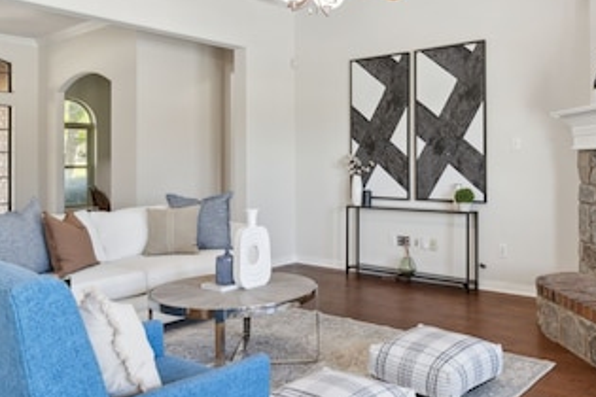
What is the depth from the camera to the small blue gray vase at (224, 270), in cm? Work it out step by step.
Opposite edges: (224, 249), (227, 287)
True size across the view ≈ 21.6 cm
Size in the image = √((227 - 224)² + (287 - 249)²) = 38 px
Focal length ≈ 590 px
Depth = focal length × true size / size in the image = 590 × 21.6 / 38 = 335.4 cm
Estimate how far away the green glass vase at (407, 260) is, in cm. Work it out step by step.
Opposite edges: (407, 236), (407, 278)
True size across the view ≈ 39.4 cm
Size in the image = 278 - 236 = 42 px
Depth = focal length × true size / size in the image = 590 × 39.4 / 42 = 553.5 cm
